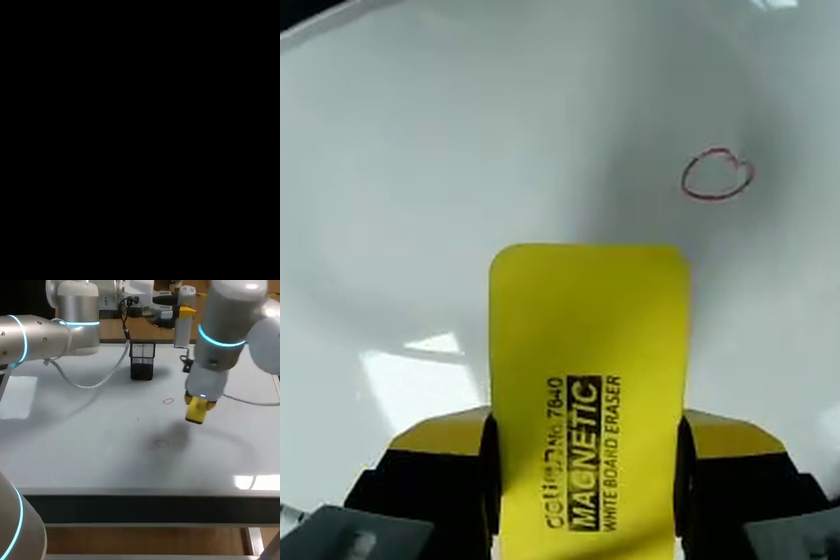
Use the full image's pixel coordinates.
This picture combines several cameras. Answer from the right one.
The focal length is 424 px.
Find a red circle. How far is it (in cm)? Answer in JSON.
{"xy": [716, 171], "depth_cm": 21.0}
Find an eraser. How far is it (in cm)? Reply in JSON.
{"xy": [588, 414], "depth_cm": 8.8}
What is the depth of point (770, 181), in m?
0.212
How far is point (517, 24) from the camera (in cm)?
19.9
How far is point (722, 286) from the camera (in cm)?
21.2
